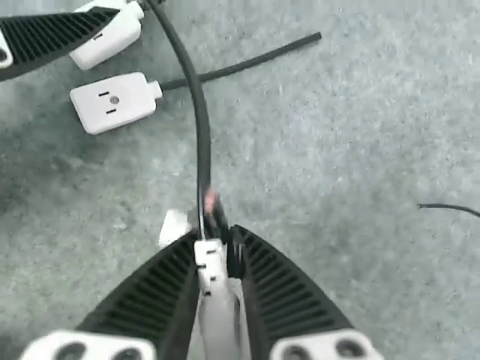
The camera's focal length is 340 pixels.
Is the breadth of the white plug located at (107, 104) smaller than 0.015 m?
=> No.
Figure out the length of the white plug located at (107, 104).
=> ~0.055 m.
